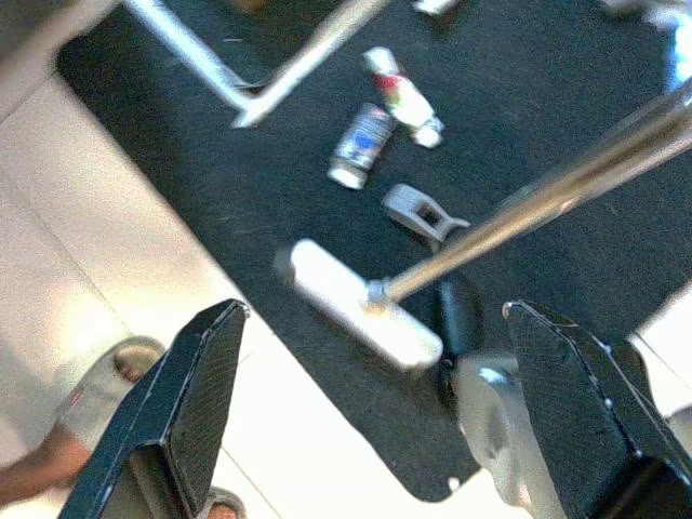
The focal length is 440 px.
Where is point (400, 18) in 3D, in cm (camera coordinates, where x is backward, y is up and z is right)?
(-65.8, 36.2, 8.2)

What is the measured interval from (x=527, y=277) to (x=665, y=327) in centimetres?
21.3

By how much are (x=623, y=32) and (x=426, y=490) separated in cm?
73.7

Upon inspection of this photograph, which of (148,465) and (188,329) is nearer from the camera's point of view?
(148,465)

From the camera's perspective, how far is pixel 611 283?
2.094 feet

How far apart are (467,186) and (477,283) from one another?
144 millimetres

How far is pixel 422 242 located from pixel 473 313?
127mm

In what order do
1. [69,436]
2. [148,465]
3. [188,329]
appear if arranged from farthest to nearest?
[69,436] > [188,329] > [148,465]

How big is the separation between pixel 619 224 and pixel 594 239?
1.67 inches

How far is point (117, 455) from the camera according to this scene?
64 millimetres

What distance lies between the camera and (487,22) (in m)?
0.651

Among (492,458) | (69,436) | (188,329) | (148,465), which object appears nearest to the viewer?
(148,465)

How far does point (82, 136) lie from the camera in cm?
69.2

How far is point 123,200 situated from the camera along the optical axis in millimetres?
683

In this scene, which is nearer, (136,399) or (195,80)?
(136,399)

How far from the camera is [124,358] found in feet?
2.105

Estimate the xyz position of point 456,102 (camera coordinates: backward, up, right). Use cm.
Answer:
(-65.1, 23.3, 16.5)

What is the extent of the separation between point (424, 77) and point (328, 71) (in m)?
0.145

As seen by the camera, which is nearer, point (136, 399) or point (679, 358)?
point (136, 399)

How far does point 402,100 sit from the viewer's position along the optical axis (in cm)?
63.6

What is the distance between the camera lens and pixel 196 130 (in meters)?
0.672

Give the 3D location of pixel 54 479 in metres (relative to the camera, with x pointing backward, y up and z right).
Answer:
(-0.604, -0.307, -0.404)

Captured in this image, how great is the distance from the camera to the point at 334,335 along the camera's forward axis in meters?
0.653
